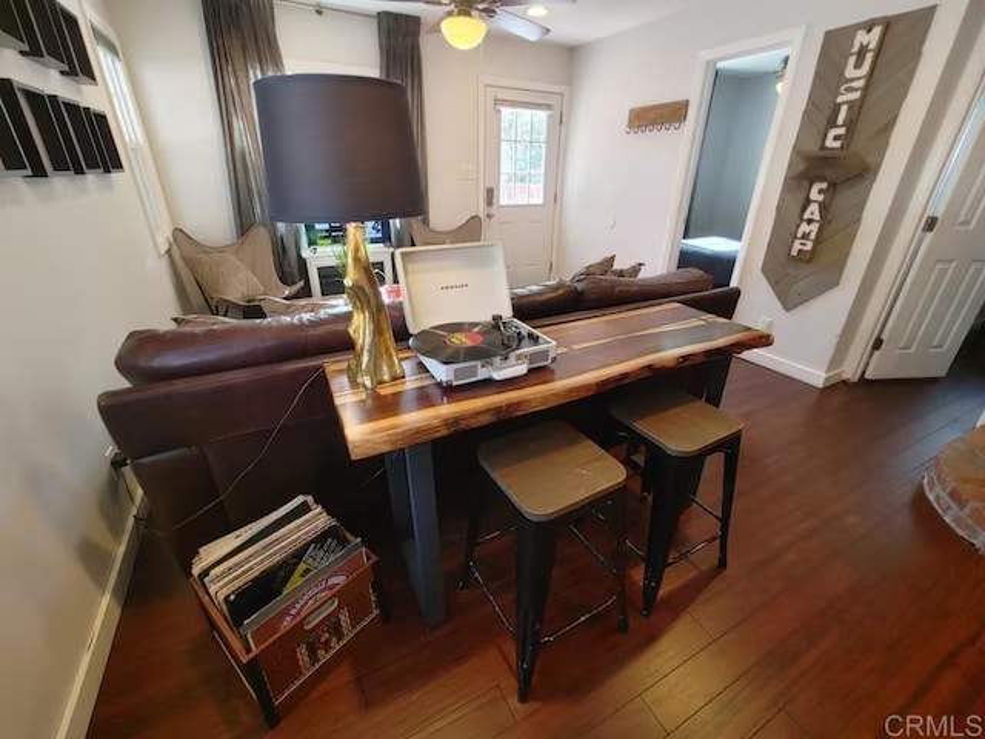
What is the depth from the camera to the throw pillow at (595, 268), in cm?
224.6
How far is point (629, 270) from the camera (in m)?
2.223
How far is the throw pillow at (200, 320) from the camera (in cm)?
148.3
